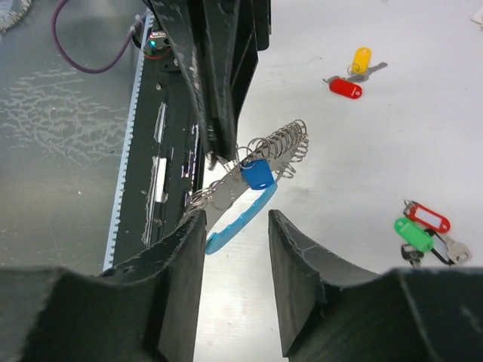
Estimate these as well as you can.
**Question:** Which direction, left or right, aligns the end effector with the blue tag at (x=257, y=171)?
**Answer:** Right.

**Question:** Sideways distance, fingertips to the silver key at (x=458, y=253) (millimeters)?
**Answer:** 258 millimeters right.

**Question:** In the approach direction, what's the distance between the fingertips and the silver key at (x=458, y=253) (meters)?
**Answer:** 0.069 meters.

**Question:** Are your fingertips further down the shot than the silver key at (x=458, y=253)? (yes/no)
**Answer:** No.

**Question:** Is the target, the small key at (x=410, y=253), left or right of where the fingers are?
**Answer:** Right.

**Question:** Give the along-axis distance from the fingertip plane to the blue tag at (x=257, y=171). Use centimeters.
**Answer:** 5.2 centimeters.

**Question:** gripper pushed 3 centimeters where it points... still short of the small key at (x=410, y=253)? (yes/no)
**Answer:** Yes.

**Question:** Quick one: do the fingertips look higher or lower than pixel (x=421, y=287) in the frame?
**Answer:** Higher.

